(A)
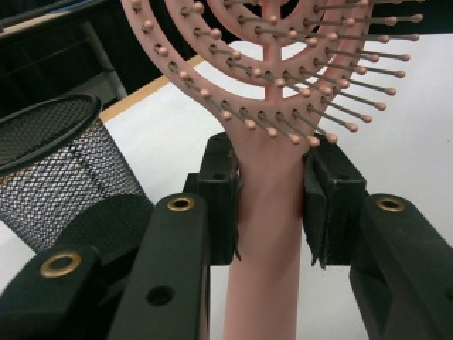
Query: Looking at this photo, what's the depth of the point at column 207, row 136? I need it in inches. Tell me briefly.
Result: Somewhere near 12.9 inches.
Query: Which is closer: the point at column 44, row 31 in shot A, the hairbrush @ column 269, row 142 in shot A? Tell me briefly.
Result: The hairbrush @ column 269, row 142 in shot A, it seems.
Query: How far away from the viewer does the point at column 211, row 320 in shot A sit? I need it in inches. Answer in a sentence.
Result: The camera is 6.6 inches from the point at column 211, row 320 in shot A.
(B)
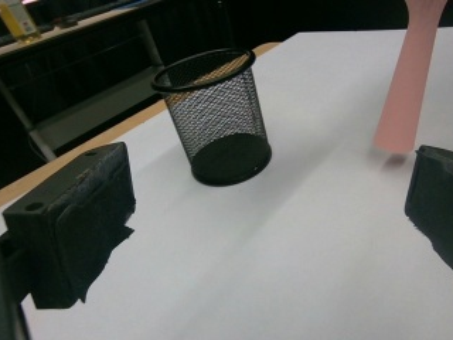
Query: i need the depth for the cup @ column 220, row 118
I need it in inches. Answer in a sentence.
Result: Its depth is about 9.7 inches.
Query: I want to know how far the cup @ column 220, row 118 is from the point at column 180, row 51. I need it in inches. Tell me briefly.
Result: About 73.1 inches.
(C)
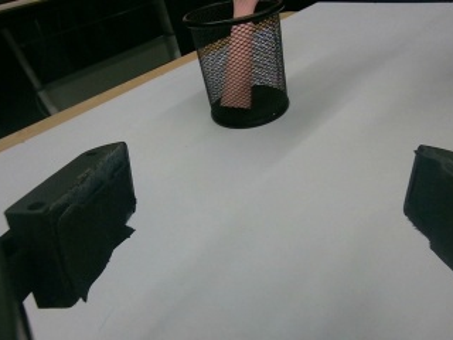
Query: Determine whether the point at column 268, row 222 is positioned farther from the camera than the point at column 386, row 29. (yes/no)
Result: no
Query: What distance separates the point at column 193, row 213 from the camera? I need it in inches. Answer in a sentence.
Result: I'd say 8.8 inches.
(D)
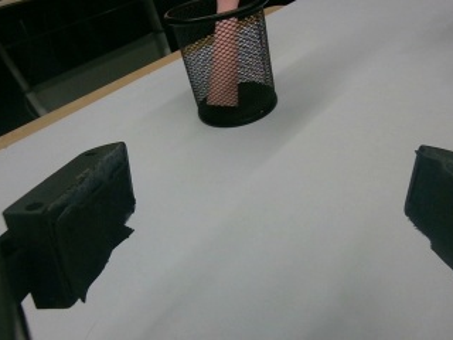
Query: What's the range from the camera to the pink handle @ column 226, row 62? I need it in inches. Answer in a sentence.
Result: The depth is 10.1 inches.
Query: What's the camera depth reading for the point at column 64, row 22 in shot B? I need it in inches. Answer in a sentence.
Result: The point at column 64, row 22 in shot B sits about 48.8 inches away.
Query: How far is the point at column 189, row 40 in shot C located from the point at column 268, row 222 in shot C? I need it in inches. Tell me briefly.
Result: Somewhere around 71.9 inches.
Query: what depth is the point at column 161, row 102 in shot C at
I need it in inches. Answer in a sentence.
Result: It's 15.3 inches away.
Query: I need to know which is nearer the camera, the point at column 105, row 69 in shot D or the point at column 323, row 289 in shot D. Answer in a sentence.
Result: The point at column 323, row 289 in shot D sits closer.
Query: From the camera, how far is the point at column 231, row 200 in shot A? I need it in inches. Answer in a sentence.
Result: Its depth is about 3.3 inches.
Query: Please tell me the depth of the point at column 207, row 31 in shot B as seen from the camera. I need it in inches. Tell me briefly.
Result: Depth: 85.2 inches.
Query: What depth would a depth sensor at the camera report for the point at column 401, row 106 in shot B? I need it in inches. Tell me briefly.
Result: 8.3 inches or so.
